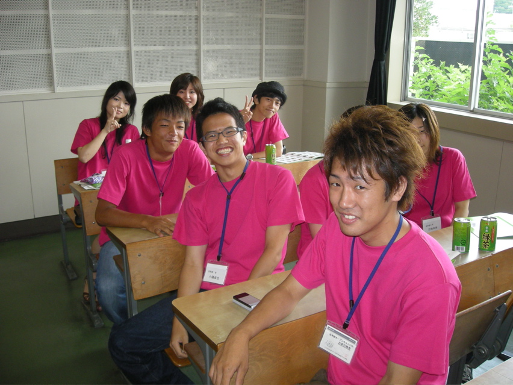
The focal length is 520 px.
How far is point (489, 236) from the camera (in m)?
1.962
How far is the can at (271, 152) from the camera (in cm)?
328.0
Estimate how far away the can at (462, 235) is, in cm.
198.9
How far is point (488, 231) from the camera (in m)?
1.962
